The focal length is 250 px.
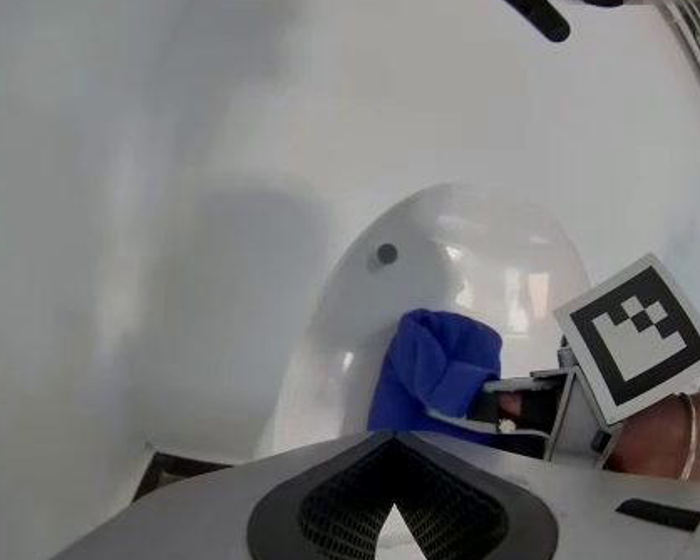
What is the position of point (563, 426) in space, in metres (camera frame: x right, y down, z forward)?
(0.110, 0.075, 0.090)

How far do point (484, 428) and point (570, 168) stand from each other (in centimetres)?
75.2

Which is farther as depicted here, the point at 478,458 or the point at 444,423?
the point at 444,423

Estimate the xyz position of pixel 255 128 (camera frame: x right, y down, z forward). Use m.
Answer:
(-0.179, -0.281, 0.435)

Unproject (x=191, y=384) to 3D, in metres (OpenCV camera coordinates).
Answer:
(-0.379, 0.235, 0.528)

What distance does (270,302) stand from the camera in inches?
20.23

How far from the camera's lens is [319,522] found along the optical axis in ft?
0.18

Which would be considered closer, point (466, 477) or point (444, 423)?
point (466, 477)

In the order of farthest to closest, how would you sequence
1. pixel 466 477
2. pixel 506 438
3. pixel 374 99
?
pixel 374 99 → pixel 506 438 → pixel 466 477

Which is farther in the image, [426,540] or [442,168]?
[442,168]

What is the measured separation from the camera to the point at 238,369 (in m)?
0.53

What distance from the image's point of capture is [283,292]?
0.51m

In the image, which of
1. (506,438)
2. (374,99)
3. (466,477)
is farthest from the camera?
(374,99)

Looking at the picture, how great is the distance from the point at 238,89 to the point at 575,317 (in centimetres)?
58.7

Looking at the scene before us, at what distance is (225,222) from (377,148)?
1.057 feet

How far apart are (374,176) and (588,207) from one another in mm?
648

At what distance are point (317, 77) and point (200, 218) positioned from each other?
34.3 centimetres

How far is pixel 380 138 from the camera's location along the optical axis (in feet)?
1.52

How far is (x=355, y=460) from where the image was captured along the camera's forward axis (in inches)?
3.00

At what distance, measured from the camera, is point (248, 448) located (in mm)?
585

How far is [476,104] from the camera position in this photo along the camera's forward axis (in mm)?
460

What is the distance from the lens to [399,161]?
18.88 inches

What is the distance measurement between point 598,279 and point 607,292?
85.6cm
